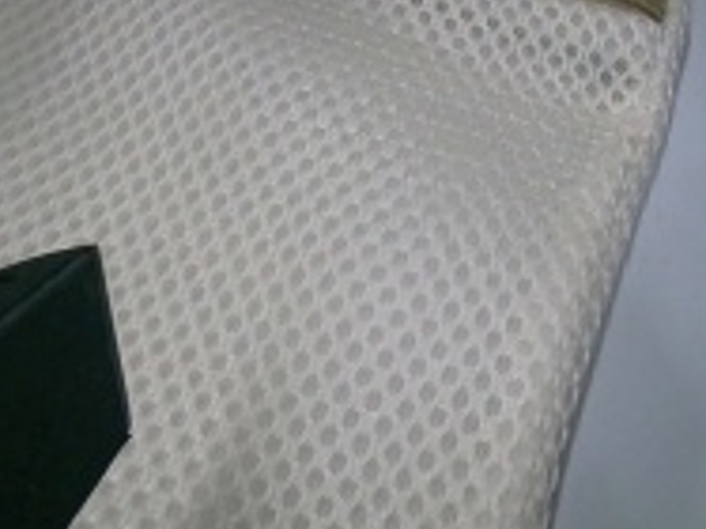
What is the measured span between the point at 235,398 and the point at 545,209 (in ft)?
0.20

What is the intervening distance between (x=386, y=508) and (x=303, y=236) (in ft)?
0.16

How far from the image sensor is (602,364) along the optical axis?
130 mm

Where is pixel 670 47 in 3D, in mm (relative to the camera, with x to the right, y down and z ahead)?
(61, -42, 153)

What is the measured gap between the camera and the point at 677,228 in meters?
0.14

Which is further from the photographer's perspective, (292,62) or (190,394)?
(292,62)

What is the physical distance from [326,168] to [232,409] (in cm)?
4.6

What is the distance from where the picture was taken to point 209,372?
12.9 centimetres

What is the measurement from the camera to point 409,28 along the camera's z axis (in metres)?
0.16

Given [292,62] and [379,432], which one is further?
[292,62]

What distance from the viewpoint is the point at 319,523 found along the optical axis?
0.12m

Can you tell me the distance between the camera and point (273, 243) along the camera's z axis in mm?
140

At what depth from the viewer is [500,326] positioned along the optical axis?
0.13m

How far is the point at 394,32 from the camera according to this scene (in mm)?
158

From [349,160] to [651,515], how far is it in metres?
0.08

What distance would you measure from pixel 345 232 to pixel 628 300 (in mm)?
49

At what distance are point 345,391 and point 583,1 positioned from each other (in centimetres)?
8.9

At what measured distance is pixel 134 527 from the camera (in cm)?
11.4

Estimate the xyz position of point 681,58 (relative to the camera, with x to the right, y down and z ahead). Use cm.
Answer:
(6.4, -4.0, 15.4)

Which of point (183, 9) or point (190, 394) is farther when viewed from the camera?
point (183, 9)

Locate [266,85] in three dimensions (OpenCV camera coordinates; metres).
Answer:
(-0.015, -0.033, 0.155)
